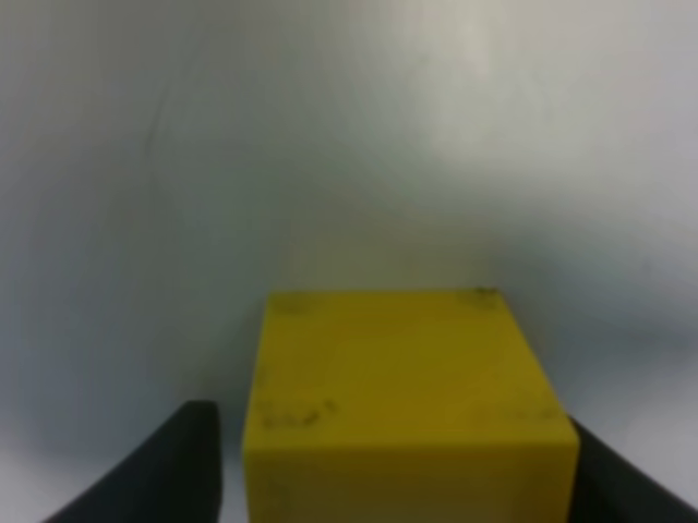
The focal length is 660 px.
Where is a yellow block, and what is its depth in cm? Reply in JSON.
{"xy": [406, 408], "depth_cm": 8.2}
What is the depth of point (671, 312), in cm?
11.1
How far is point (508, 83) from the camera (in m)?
0.094
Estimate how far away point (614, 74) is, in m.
0.094
